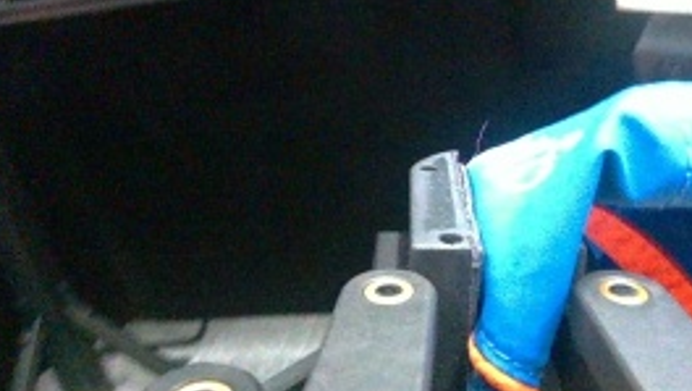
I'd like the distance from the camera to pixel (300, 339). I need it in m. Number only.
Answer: 1.55
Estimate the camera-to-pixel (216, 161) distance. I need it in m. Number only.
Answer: 1.42
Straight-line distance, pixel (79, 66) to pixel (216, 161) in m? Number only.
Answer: 0.37
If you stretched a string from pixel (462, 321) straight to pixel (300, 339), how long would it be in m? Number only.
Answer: 1.52
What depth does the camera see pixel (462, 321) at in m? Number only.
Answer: 0.08
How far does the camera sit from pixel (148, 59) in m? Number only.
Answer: 1.34
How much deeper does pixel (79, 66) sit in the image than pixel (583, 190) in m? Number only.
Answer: 1.31
